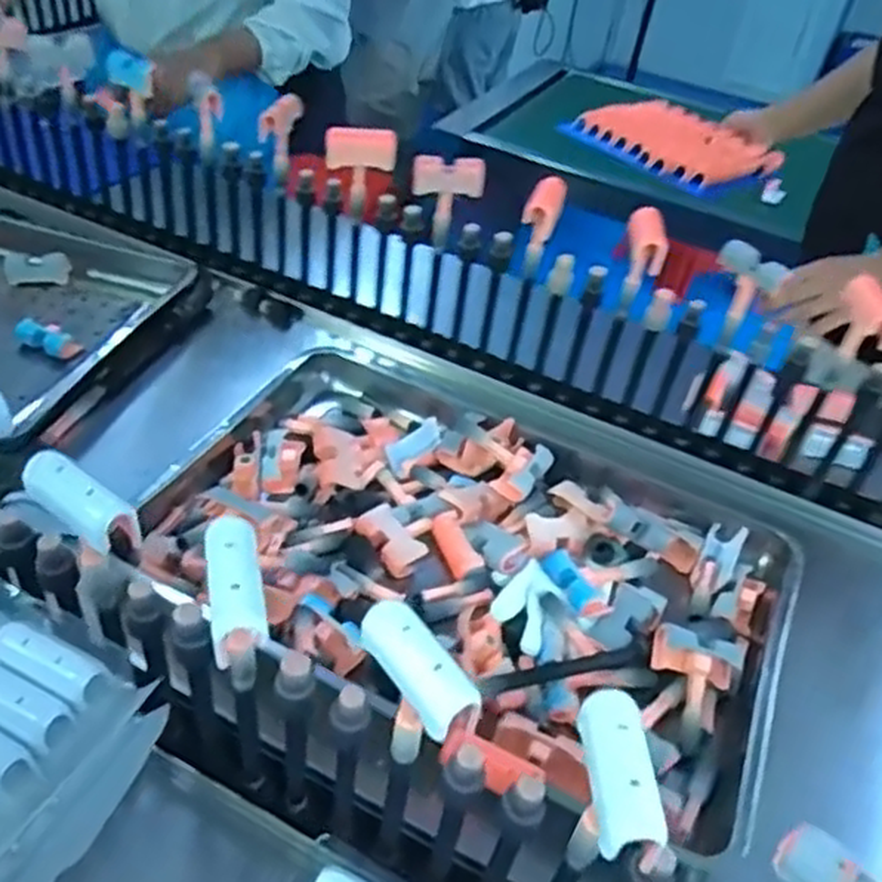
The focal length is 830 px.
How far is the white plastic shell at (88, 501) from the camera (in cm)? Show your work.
Opposite edges: (27, 461), (138, 547)
Physical size ≈ 8.6 cm
Size in pixels = √((138 - 27)² + (547 - 461)²) = 140 px
Distance from the camera = focal length × physical size / size in pixels = 830 × 8.6 / 140 = 51.0 cm
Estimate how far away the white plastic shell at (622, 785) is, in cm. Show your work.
Opposite edges: (604, 689), (633, 843)
Physical size ≈ 7.7 cm
Size in pixels = √((633 - 604)² + (843 - 689)²) = 157 px
Distance from the camera = focal length × physical size / size in pixels = 830 × 7.7 / 157 = 40.7 cm
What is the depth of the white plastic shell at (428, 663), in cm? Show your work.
Opposite edges: (369, 608), (458, 716)
Physical size ≈ 7.3 cm
Size in pixels = √((458 - 369)² + (716 - 608)²) = 140 px
Distance from the camera = focal length × physical size / size in pixels = 830 × 7.3 / 140 = 43.3 cm
